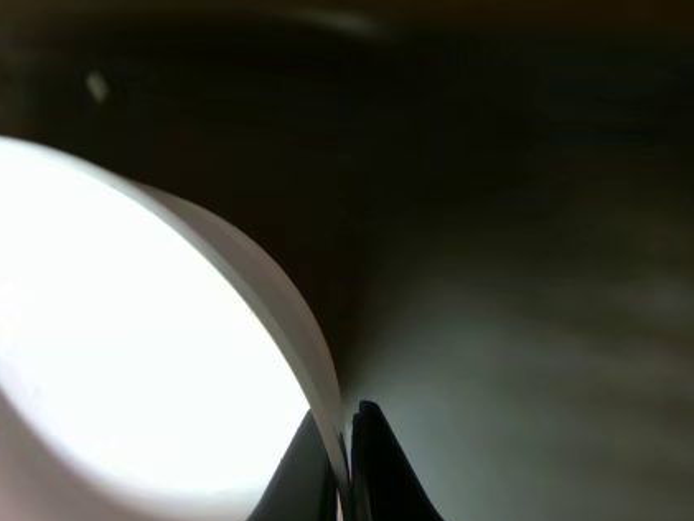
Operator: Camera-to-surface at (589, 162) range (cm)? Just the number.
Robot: 12.4
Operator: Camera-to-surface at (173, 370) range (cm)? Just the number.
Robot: 11.9
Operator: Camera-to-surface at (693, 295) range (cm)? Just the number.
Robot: 12.6
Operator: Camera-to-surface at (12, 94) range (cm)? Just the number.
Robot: 14.5
